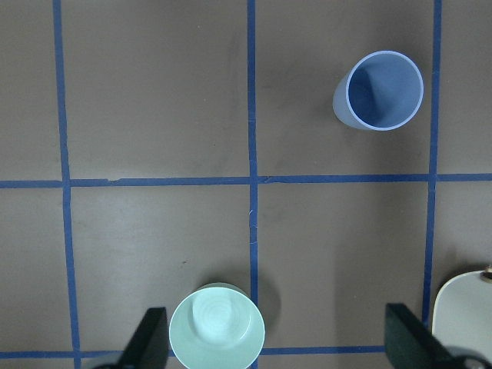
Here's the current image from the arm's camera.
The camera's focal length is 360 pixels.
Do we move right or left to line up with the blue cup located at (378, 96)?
right
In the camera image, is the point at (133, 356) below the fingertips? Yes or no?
Yes.
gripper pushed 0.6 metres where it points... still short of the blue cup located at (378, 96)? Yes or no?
No.
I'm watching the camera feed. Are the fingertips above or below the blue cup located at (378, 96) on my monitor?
Below.
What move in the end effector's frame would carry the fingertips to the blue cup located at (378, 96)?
Right: 0.148 metres, then up: 0.134 metres, then forward: 0.296 metres.
